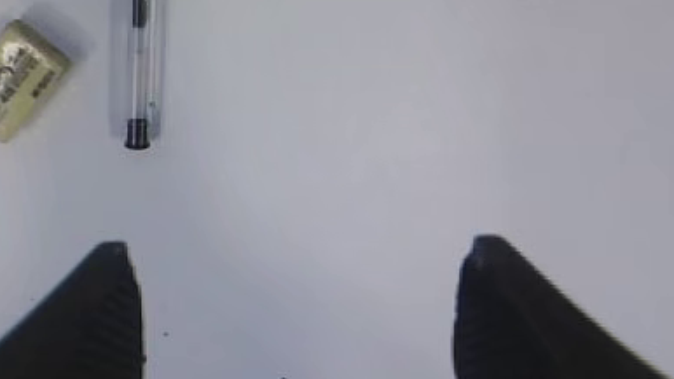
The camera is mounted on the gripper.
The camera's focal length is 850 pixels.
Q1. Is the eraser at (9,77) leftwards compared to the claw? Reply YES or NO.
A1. YES

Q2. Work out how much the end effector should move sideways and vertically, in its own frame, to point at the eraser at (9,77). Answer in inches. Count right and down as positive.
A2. -3.3, 1.3

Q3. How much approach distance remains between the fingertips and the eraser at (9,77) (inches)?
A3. 5.6

